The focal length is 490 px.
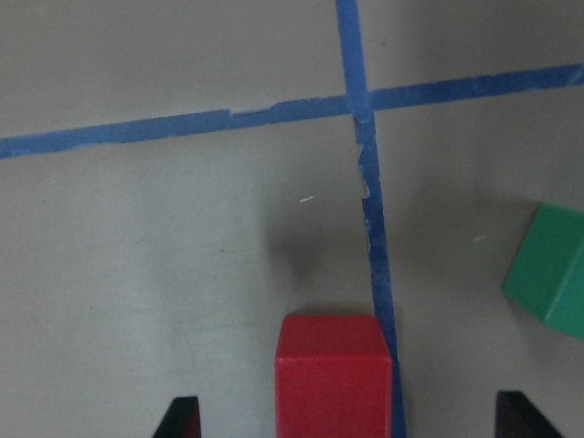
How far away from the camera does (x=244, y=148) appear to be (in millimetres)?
237

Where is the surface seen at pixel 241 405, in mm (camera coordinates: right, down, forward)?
(-27, 100, 259)

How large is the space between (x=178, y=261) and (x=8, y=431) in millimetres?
138

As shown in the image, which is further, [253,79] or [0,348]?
[0,348]

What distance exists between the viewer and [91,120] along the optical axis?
0.782 feet

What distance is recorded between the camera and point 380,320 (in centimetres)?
24.7

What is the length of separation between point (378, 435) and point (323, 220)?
3.98 inches

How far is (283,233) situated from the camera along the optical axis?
0.243 meters

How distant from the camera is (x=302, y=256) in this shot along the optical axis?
0.244 meters

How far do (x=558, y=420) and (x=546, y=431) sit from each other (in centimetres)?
16.6

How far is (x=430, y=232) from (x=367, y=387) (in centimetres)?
8.3

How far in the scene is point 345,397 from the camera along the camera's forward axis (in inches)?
7.97

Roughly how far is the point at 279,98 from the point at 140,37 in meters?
0.071

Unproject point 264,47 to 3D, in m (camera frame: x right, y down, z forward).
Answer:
(-0.013, -0.080, 0.230)

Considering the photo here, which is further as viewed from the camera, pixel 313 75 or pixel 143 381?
pixel 143 381

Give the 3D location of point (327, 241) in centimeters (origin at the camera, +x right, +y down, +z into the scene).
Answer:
(1.8, 1.2, 24.2)

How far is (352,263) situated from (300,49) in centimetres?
10.6

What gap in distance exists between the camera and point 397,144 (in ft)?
0.765

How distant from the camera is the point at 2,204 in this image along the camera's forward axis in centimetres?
24.7

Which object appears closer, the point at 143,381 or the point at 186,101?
the point at 186,101

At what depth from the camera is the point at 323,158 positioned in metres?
0.236
